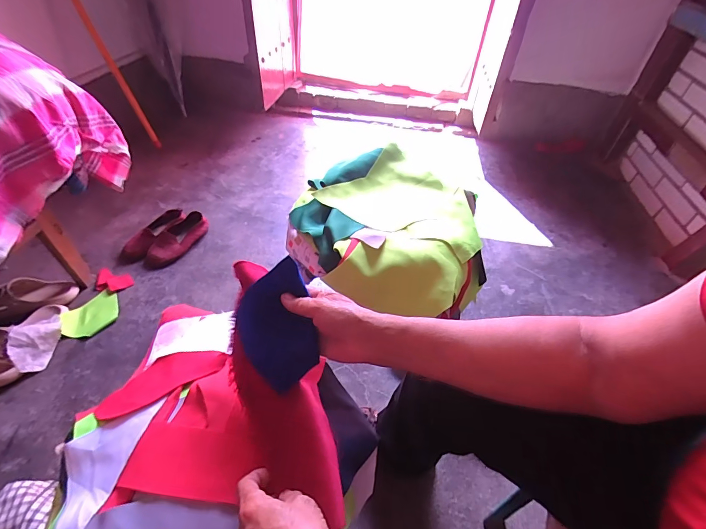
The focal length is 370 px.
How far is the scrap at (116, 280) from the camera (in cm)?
98.3
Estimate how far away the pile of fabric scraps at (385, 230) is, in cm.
57.2
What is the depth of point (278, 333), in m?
0.403
